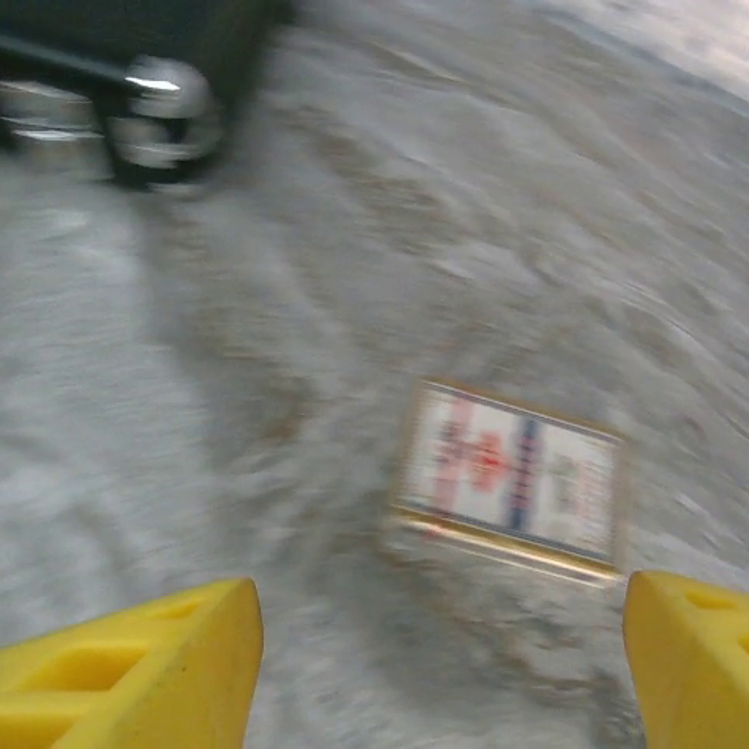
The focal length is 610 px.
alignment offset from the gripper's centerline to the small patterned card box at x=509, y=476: Right: 2.6 cm and down: 5.9 cm.
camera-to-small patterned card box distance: 22.6 cm.
